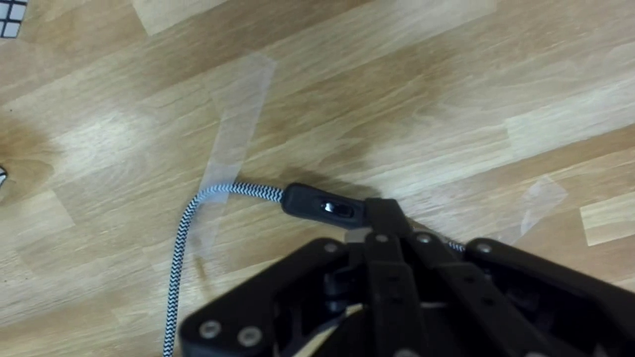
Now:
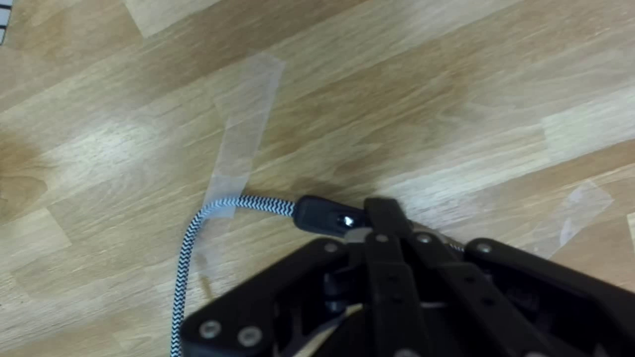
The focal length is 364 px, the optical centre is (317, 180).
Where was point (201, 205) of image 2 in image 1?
[197, 190]
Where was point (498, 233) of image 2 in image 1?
[466, 222]
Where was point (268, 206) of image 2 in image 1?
[258, 192]
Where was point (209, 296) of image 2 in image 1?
[203, 276]
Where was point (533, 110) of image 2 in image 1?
[497, 111]
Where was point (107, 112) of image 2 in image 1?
[112, 103]
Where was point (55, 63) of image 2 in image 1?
[65, 56]
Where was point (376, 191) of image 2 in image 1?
[357, 181]
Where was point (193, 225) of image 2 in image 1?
[190, 208]
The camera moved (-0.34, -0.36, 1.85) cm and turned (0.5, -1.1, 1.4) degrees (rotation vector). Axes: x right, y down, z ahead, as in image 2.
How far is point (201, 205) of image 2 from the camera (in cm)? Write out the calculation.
Match in image 1: (197, 190)
Lens distortion: small
With the camera's turn undone = (197, 190) rotated by (-0.5, 1.1, -1.4) degrees = (205, 196)
Disparity in y = 196 − 205 = -9 px, too small to triangulate
Estimated depth ≈ 19.3 cm
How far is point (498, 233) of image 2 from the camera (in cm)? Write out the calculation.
Match in image 1: (466, 222)
Lens distortion: small
With the camera's turn undone = (466, 222) rotated by (-0.5, 1.1, -1.4) degrees = (475, 222)
Disparity in x = 475 − 498 = -23 px
Pixels from centre = 475 − 317 = 158 px
Depth = (focal length × move right − pixels from centre × move ahead) ÷ disparity = (364 × (-0.34) − 158 × 1.85) ÷ (-23) = (-123.76 − 292.3) ÷ (-23) = -416.06 ÷ (-23) = 18.1 cm
